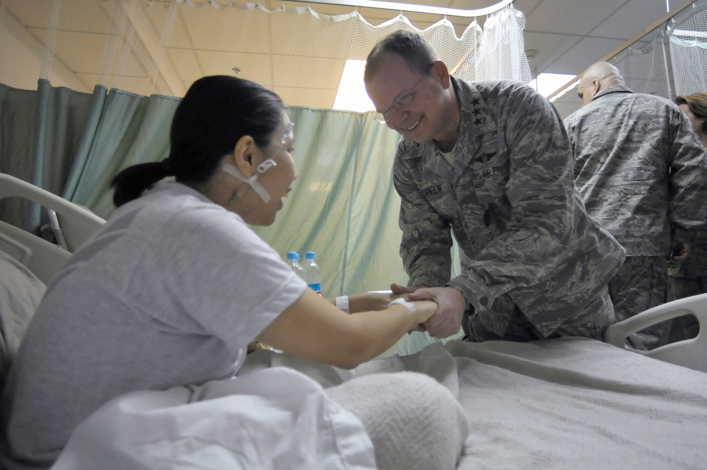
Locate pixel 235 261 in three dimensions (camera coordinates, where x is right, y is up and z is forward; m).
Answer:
(-0.19, -0.04, 0.70)

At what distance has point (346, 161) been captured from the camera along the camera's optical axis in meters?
2.59

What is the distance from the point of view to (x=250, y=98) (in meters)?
1.01

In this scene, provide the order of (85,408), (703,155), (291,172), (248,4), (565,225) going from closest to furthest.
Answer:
1. (85,408)
2. (291,172)
3. (565,225)
4. (703,155)
5. (248,4)

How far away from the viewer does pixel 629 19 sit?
4426 mm

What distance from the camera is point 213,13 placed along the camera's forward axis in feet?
8.07

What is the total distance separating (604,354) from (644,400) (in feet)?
1.06

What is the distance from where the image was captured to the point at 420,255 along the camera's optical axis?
1.79 meters

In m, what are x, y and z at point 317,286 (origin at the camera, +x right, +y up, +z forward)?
(-0.18, -0.25, 2.13)

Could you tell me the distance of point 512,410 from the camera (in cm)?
105

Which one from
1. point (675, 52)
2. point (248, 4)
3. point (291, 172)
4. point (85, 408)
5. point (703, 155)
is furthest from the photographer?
point (675, 52)

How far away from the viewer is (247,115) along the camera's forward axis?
1002 millimetres

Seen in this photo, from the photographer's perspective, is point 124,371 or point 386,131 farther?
point 386,131

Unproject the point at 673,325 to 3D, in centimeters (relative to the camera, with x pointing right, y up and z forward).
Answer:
(163, -46, 222)

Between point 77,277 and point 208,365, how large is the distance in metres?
0.26

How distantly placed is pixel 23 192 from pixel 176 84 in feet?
4.19

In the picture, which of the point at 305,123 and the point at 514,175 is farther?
the point at 305,123

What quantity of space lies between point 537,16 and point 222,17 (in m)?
3.23

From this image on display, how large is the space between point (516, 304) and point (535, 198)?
426 mm

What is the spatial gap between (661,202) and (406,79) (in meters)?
1.46

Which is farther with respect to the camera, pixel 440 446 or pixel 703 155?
pixel 703 155

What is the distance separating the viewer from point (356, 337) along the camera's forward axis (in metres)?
0.85

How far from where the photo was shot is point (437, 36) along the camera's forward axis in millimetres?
2619
